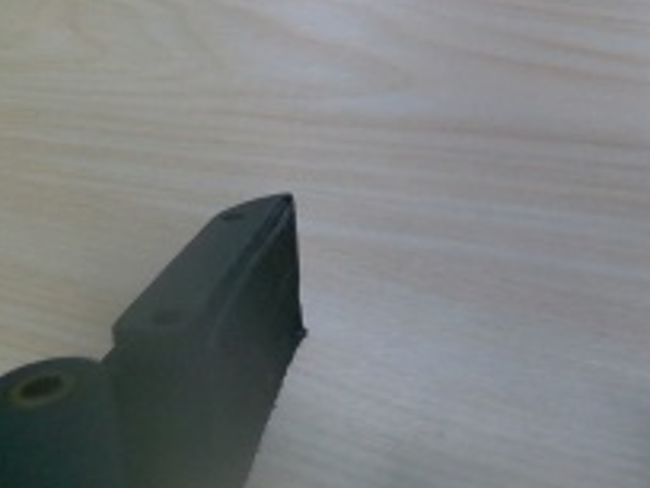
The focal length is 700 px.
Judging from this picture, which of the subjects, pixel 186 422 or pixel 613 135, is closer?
pixel 186 422

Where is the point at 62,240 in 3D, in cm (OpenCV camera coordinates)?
(-6.1, -0.1, 18.0)

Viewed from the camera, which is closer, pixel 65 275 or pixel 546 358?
pixel 546 358

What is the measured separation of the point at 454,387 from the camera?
13.5 cm

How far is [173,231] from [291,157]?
33mm

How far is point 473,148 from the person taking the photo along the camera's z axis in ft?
0.538

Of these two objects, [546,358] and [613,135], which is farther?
[613,135]

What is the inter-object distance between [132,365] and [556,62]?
140mm

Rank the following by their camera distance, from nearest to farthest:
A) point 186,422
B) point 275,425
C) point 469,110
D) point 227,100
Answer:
1. point 186,422
2. point 275,425
3. point 469,110
4. point 227,100

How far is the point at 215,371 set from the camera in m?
0.076

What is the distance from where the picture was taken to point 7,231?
18.6 cm

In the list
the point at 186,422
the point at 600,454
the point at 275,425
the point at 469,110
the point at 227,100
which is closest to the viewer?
the point at 186,422

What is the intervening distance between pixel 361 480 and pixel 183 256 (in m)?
0.065

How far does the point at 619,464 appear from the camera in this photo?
0.119 metres

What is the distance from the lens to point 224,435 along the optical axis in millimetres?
79

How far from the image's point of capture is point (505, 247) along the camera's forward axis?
0.485ft

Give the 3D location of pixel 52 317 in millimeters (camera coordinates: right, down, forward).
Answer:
(-59, 16, 169)

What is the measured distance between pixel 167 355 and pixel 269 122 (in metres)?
0.121

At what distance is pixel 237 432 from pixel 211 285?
18 millimetres

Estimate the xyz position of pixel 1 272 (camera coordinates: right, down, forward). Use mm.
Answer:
(-74, 6, 180)

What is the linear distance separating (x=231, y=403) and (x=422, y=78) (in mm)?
123

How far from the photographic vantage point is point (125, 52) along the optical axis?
0.214 meters

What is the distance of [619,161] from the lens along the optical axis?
0.151 metres
